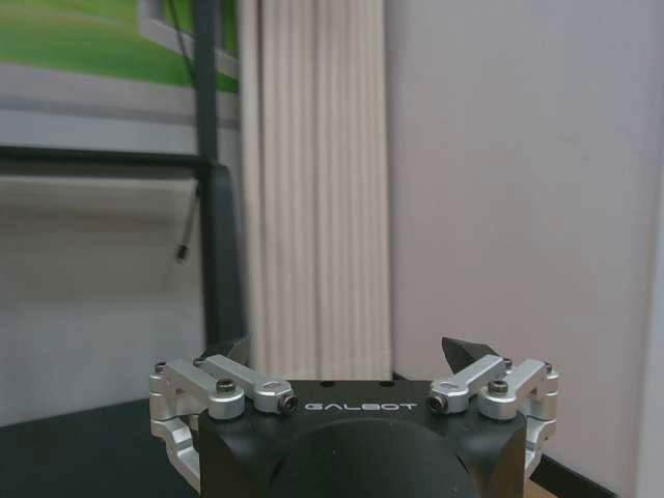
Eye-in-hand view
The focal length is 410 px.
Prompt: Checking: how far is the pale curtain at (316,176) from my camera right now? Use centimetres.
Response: 92.9 centimetres.

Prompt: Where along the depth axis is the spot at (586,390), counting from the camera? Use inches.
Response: 26.0 inches.

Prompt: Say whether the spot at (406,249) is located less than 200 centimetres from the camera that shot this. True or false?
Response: True.

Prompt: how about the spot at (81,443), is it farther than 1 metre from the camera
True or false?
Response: False.

